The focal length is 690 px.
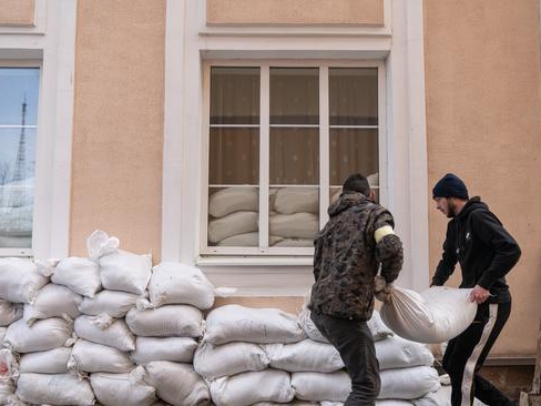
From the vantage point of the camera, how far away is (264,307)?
18.1 ft

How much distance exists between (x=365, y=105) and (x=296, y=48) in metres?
0.78

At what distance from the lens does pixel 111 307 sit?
16.3ft

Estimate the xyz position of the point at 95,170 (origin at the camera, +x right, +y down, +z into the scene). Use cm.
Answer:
(-144, -27, 567)

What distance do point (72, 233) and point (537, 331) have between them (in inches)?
150

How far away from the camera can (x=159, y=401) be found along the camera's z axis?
16.6ft

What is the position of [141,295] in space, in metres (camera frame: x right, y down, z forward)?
(-0.95, 0.68, 5.03)

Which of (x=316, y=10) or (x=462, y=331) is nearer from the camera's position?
(x=462, y=331)

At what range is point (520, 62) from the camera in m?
5.67

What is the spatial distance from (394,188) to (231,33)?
1.87 meters

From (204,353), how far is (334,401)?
98cm

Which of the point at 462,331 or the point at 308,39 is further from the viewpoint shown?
the point at 308,39

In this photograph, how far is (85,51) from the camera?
5744 mm

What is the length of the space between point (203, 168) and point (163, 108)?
23.7 inches

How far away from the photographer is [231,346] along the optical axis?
4.92 m

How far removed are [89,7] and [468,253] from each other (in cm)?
368

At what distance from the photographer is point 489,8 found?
5711mm

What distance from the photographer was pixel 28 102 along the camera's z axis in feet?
19.7

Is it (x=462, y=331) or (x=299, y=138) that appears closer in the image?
(x=462, y=331)

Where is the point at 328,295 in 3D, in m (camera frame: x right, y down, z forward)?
(0.34, 0.54, 3.97)

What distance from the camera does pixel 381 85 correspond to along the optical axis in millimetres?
5896
